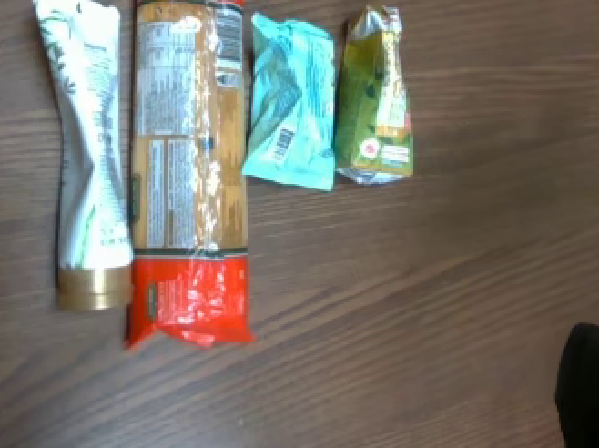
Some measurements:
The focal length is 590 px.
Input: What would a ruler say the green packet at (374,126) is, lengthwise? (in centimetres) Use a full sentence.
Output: Physically, the green packet at (374,126) is about 13.6 cm in length.
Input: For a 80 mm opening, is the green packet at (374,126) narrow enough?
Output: Yes.
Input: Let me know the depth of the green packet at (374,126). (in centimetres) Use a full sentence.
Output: The green packet at (374,126) has a depth from the camera of 44.9 cm.
